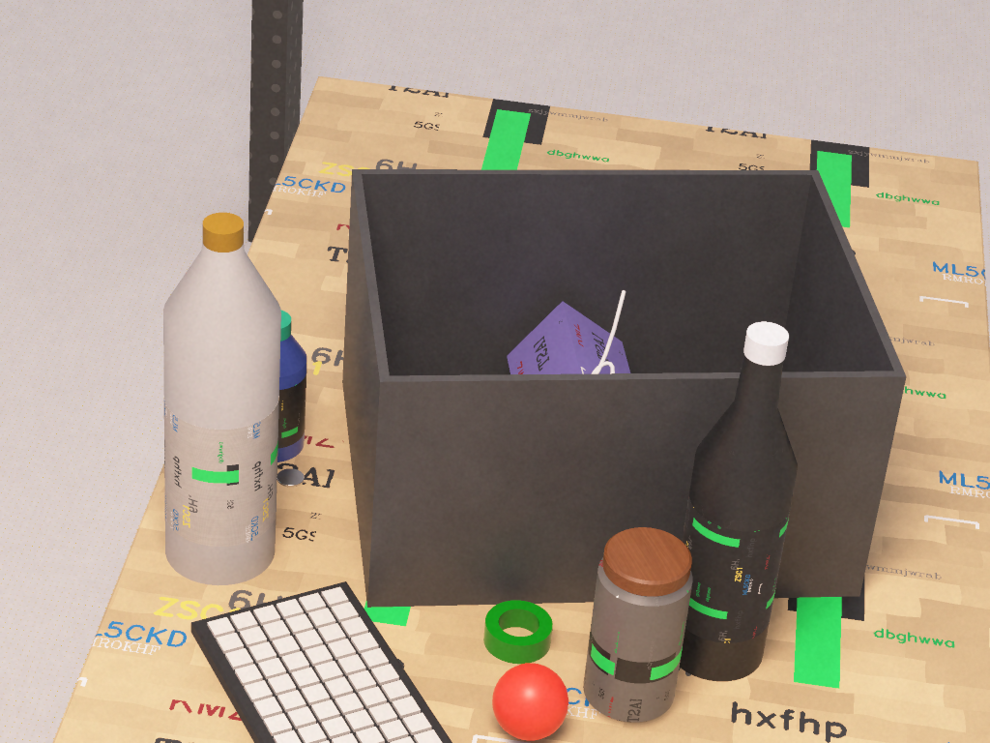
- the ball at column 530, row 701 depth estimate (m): 1.8
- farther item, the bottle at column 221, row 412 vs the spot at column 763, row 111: spot at column 763, row 111
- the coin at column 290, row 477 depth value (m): 2.0
